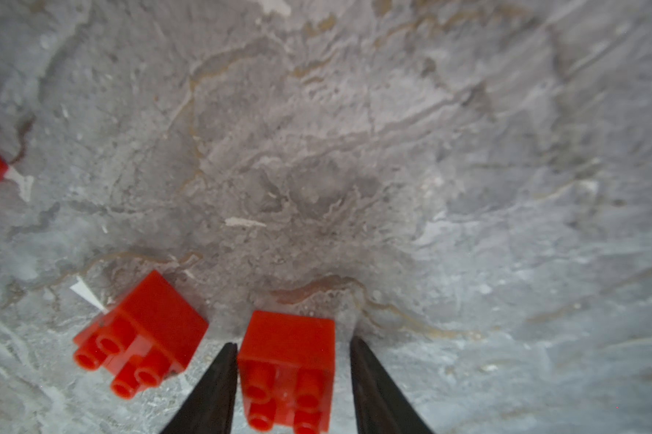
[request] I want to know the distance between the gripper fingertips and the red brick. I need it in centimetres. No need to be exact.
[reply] 2cm
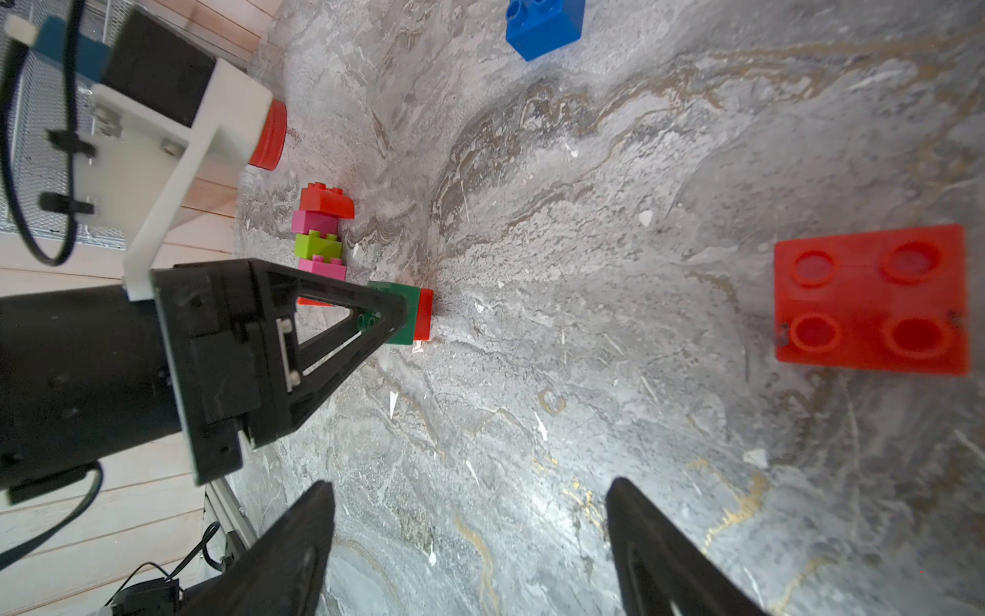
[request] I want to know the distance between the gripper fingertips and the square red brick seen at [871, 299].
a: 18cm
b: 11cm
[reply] b
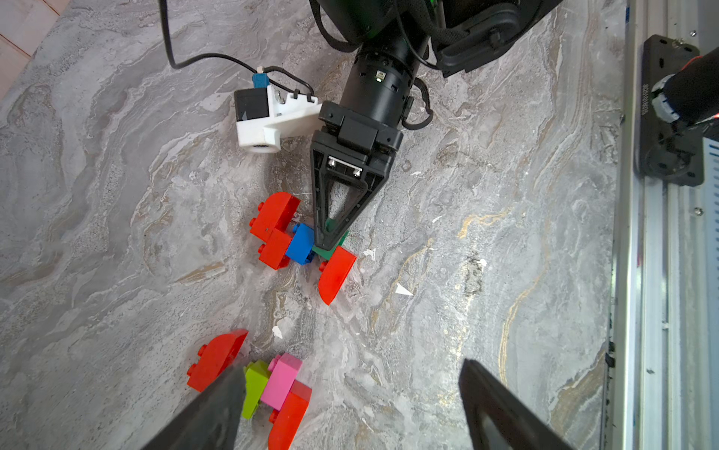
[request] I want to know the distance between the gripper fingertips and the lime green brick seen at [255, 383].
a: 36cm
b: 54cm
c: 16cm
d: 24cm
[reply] c
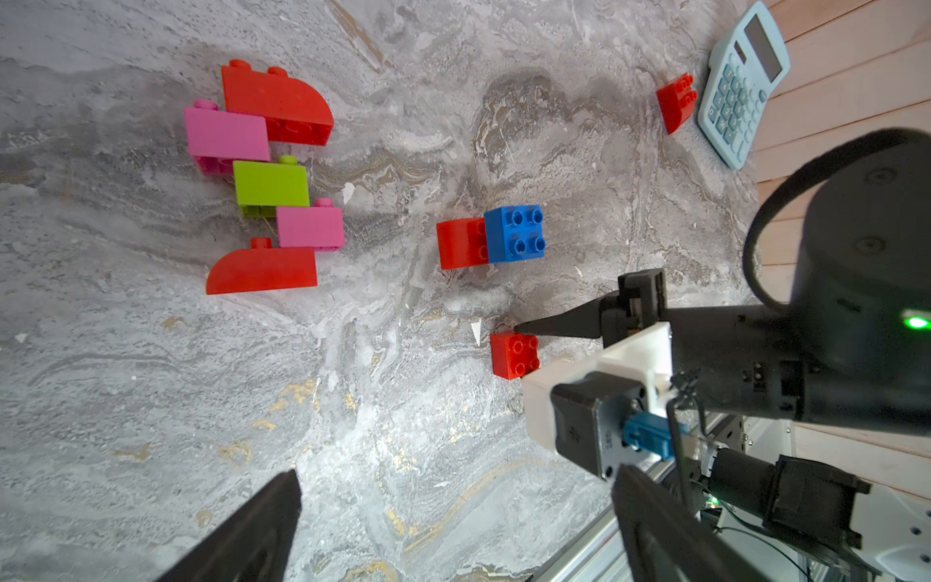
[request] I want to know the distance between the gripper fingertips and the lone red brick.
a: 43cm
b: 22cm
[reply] a
